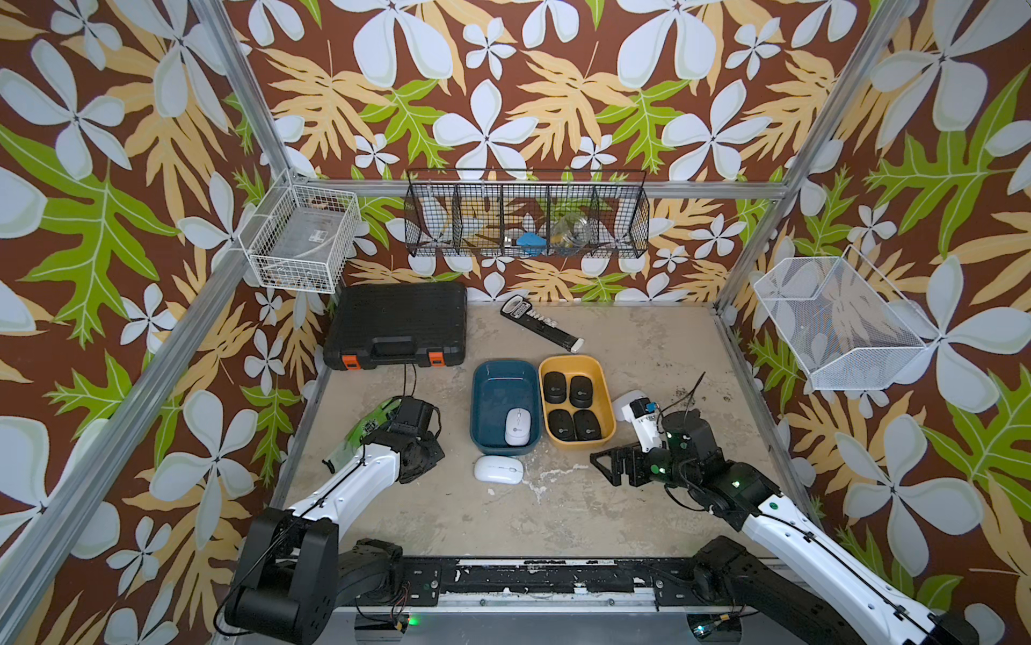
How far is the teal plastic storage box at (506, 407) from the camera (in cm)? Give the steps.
True size: about 23.0 cm
Endpoints: (506, 360), (506, 454)
Apparent size = 454 - 360 = 94 px
Focal length: about 390 px
Distance from the camera = focal length * true size / apparent size = 390 * 23.0 / 94 = 95.4 cm
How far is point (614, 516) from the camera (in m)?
0.839
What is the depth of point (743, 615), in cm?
72.4
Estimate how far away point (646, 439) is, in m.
0.697
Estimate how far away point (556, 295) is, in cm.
124.8
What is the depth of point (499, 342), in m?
1.140
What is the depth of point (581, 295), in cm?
124.9
